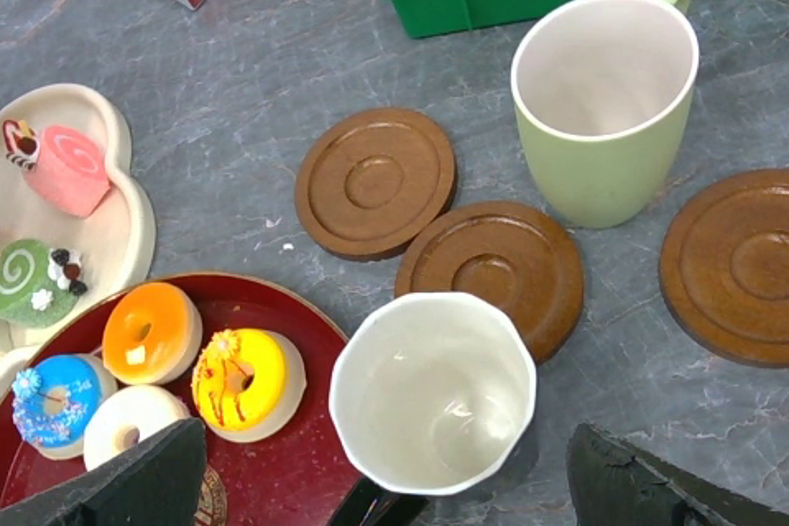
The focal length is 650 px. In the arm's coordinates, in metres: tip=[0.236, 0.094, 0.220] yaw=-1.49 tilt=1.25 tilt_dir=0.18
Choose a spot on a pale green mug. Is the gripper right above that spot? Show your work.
Pale green mug: pixel (604, 71)
Going straight down, the gripper lands at: (465, 495)
Gap right in the image ≈ 0.077 m
Gap up in the image ≈ 0.220 m
Image right, in the arm's axes = (cos(yaw), sin(yaw)) = (cos(-1.49), sin(-1.49)) = (0.081, -0.997)
Image up, in the arm's axes = (-sin(yaw), cos(yaw)) = (0.997, 0.081)
Move = gap right × image right + gap up × image up = 0.077 × (0.081, -0.997) + 0.220 × (0.997, 0.081) = (0.226, -0.059) m
Target = tip + move = (0.236, 0.094) + (0.226, -0.059) = (0.462, 0.035) m
Length of the move = √(0.226² + (-0.059)²) = 0.234 m
Lined up (within 0.02 m)? 0.234 ≥ 0.02, so no
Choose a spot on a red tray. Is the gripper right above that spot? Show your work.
Red tray: pixel (280, 489)
Going straight down, the gripper lands at: (465, 495)
Gap right in the image ≈ -0.127 m
Gap up in the image ≈ 0.024 m
Image right, in the arm's axes = (cos(yaw), sin(yaw)) = (cos(-1.49), sin(-1.49)) = (0.081, -0.997)
Image up, in the arm's axes = (-sin(yaw), cos(yaw)) = (0.997, 0.081)
Move = gap right × image right + gap up × image up = -0.127 × (0.081, -0.997) + 0.024 × (0.997, 0.081) = (0.014, 0.129) m
Target = tip + move = (0.236, 0.094) + (0.014, 0.129) = (0.250, 0.223) m
Length of the move = √(0.014² + 0.129²) = 0.130 m
Lined up (within 0.02 m)? 0.130 ≥ 0.02, so no
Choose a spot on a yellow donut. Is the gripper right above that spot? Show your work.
Yellow donut: pixel (242, 367)
Going straight down, the gripper lands at: (465, 495)
Gap right in the image ≈ -0.141 m
Gap up in the image ≈ 0.091 m
Image right, in the arm's axes = (cos(yaw), sin(yaw)) = (cos(-1.49), sin(-1.49)) = (0.081, -0.997)
Image up, in the arm's axes = (-sin(yaw), cos(yaw)) = (0.997, 0.081)
Move = gap right × image right + gap up × image up = -0.141 × (0.081, -0.997) + 0.091 × (0.997, 0.081) = (0.079, 0.148) m
Target = tip + move = (0.236, 0.094) + (0.079, 0.148) = (0.315, 0.242) m
Length of the move = √(0.079² + 0.148²) = 0.168 m
Lined up (within 0.02 m)? 0.168 ≥ 0.02, so no
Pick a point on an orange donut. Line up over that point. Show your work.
Orange donut: pixel (152, 337)
Going straight down, the gripper lands at: (465, 495)
Gap right in the image ≈ -0.204 m
Gap up in the image ≈ 0.116 m
Image right, in the arm's axes = (cos(yaw), sin(yaw)) = (cos(-1.49), sin(-1.49)) = (0.081, -0.997)
Image up, in the arm's axes = (-sin(yaw), cos(yaw)) = (0.997, 0.081)
Move = gap right × image right + gap up × image up = -0.204 × (0.081, -0.997) + 0.116 × (0.997, 0.081) = (0.099, 0.213) m
Target = tip + move = (0.236, 0.094) + (0.099, 0.213) = (0.335, 0.307) m
Length of the move = √(0.099² + 0.213²) = 0.235 m
Lined up before moving (within 0.02 m)? 0.235 ≥ 0.02, so no
